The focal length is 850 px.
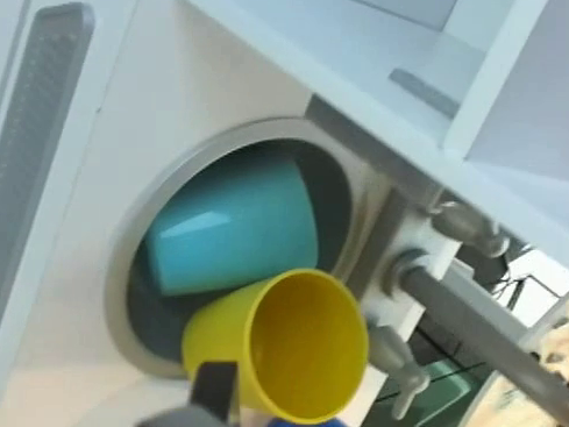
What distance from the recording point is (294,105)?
0.415m

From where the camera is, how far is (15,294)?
396 mm

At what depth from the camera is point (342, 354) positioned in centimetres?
44.4

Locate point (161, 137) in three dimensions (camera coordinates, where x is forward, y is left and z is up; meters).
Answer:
(0.378, 0.054, 0.033)

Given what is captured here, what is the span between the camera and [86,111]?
358 mm

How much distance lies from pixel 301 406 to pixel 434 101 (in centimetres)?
18.6

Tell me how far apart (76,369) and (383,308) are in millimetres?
198

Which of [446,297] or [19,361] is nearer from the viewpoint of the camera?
[19,361]

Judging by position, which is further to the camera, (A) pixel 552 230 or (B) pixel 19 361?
(B) pixel 19 361

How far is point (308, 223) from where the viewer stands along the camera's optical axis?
0.444m

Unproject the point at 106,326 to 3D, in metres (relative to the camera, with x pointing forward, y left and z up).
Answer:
(0.419, 0.087, -0.056)

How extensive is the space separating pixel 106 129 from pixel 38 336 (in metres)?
0.107

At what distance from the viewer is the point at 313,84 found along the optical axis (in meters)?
0.284

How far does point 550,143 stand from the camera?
10.39 inches

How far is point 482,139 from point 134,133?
0.174 metres

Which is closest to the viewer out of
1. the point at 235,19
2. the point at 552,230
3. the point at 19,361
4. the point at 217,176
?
the point at 552,230

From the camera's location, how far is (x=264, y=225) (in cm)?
43.9

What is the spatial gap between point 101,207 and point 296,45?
130 millimetres

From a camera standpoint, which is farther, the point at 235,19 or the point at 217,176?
the point at 217,176

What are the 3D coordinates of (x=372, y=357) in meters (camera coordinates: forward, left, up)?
(0.524, -0.055, -0.090)

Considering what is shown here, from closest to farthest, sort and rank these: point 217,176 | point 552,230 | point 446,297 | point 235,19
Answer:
point 552,230 → point 235,19 → point 217,176 → point 446,297

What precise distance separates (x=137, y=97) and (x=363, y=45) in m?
0.097

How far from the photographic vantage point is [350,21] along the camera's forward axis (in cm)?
42.5
